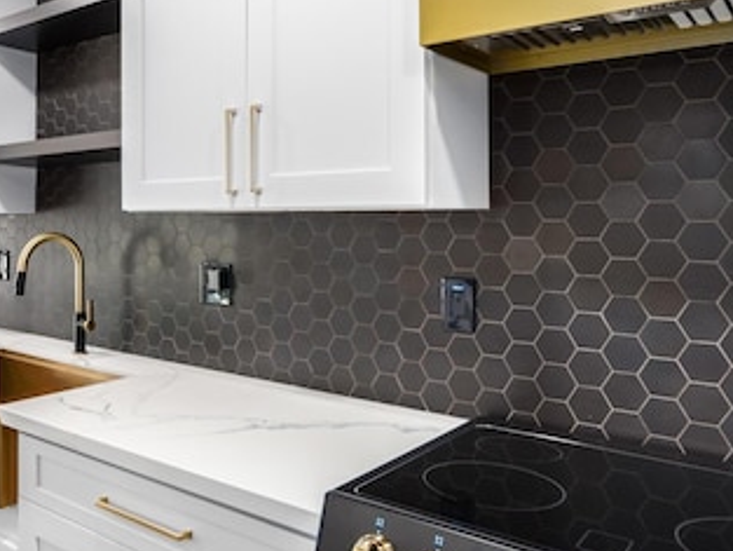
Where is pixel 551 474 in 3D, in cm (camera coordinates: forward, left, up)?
(131, -29, -33)

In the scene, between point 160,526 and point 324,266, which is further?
point 324,266

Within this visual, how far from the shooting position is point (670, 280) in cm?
146

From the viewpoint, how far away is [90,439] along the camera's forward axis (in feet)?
4.56

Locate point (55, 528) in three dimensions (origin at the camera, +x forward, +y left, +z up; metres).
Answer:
(1.48, 0.66, -0.54)

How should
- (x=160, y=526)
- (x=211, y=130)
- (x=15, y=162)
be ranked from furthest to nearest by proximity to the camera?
(x=15, y=162)
(x=211, y=130)
(x=160, y=526)

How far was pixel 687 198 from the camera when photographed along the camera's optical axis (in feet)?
4.70

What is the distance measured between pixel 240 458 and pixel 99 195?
1.36 meters

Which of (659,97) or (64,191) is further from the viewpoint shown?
(64,191)

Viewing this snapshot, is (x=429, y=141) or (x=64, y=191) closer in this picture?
(x=429, y=141)

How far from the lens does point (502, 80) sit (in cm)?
157

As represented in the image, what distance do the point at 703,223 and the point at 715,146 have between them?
0.45ft

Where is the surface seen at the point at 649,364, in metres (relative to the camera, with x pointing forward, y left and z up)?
(1.48, -0.51, -0.16)

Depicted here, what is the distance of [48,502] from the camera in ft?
4.91

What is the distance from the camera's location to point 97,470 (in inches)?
55.1

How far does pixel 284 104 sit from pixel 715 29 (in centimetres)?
78

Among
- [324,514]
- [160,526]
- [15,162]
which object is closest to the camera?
[324,514]

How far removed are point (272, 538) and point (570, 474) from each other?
512 mm

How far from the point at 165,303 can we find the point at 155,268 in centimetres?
12

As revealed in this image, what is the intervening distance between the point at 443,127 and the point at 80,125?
1550 mm

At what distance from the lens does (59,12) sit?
198 centimetres

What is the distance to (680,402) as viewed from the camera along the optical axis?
146 cm

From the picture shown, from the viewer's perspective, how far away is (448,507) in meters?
1.10
